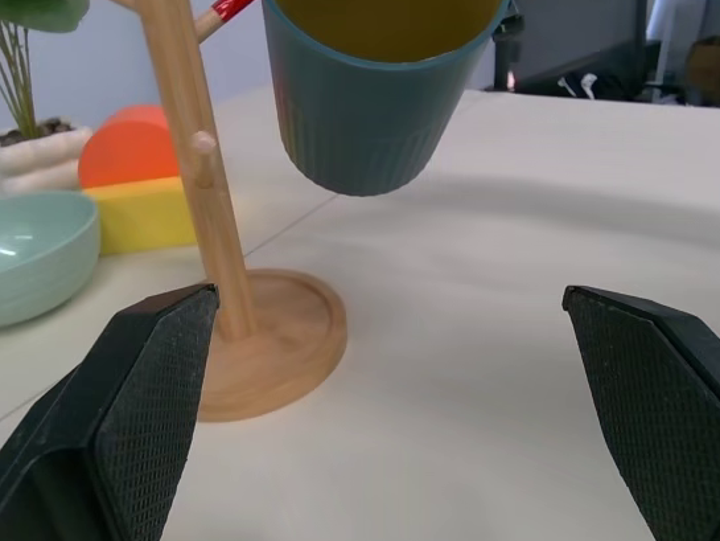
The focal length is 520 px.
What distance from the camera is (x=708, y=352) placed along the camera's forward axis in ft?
0.233

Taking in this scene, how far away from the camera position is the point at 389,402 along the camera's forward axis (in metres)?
0.264

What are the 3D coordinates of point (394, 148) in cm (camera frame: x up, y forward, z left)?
(4.8, 20.5, -1.3)

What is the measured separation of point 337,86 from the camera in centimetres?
17.0

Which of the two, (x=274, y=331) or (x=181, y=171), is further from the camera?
(x=274, y=331)

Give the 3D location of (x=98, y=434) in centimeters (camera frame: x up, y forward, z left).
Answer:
(-1.9, 5.8, 3.0)

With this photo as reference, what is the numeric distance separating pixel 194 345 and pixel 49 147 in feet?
1.546

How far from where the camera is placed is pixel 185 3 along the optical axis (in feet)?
0.649

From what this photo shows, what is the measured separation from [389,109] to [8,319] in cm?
28.7

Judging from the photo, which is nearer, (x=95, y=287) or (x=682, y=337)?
(x=682, y=337)

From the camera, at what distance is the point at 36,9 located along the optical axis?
16.11 inches

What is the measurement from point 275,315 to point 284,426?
0.075 metres

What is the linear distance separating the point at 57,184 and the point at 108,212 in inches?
4.31

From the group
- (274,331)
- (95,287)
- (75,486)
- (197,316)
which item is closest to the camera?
(75,486)

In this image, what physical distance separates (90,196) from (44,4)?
168 millimetres

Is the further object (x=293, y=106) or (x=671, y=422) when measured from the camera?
(x=293, y=106)

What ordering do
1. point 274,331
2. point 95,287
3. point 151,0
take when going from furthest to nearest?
point 95,287
point 274,331
point 151,0

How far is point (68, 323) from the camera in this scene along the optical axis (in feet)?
1.105

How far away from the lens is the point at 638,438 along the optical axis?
7.9cm

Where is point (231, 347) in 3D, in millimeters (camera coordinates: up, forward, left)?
(-43, 287, 71)

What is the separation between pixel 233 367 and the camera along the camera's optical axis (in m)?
0.275

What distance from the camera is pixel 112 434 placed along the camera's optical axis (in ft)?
0.197

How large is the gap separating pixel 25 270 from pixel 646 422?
1.098ft
